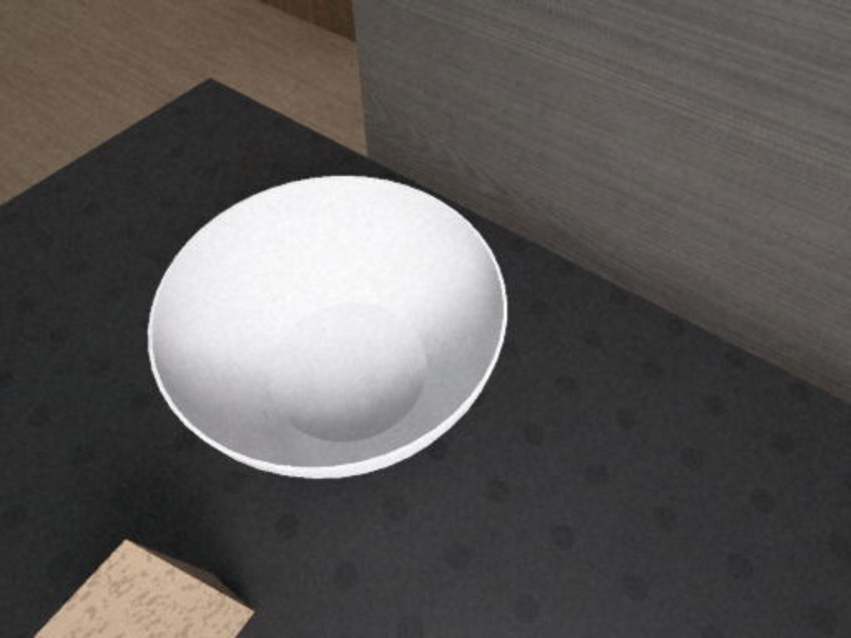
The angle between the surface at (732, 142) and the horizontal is 90 deg.
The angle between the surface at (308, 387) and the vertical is 90 deg.
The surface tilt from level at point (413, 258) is 60 deg.
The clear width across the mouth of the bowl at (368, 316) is 16cm.
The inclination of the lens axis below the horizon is 57 deg.
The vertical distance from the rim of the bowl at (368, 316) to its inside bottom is 7cm.
